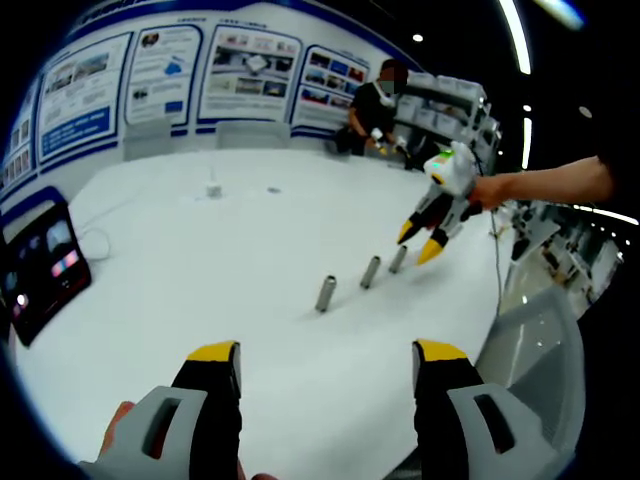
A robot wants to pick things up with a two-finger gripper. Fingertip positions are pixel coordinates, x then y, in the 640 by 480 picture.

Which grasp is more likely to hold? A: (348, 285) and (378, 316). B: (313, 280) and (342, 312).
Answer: B

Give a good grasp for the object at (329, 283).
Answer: [[311, 291], [339, 301]]

